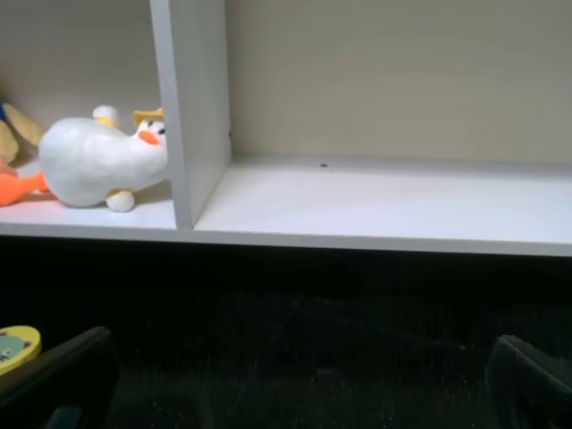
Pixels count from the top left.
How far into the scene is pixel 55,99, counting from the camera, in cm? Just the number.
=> 44.1
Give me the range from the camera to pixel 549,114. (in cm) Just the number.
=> 44.3
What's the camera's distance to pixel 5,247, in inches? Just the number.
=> 18.6
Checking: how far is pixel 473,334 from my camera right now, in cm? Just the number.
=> 34.0
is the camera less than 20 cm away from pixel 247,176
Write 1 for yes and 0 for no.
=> 0
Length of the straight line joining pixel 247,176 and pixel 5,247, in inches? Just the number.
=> 11.9
